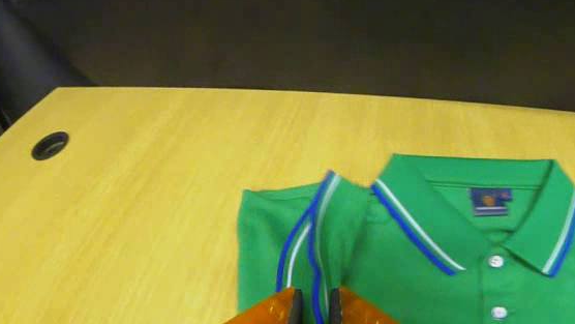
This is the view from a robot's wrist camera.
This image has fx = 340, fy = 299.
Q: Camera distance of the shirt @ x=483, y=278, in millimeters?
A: It's 188 millimeters away.
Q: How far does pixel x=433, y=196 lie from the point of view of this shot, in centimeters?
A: It's 24.6 centimeters away.
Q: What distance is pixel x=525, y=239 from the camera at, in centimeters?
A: That's 19.7 centimeters.
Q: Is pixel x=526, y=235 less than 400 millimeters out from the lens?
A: yes
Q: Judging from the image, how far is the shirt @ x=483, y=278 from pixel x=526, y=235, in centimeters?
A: roughly 5.6 centimeters
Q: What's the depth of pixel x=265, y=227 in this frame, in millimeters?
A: Pixel x=265, y=227 sits about 247 millimeters away.
